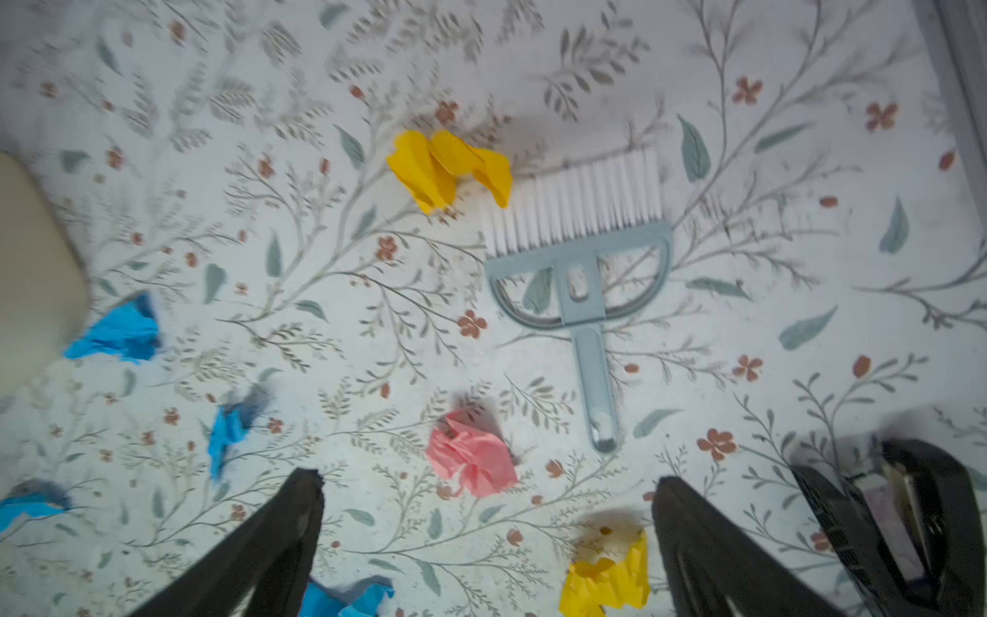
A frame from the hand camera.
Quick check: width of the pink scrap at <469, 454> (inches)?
2.3
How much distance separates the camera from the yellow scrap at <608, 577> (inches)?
7.8
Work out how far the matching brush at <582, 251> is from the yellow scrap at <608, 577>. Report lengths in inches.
7.0
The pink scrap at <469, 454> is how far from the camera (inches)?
8.9
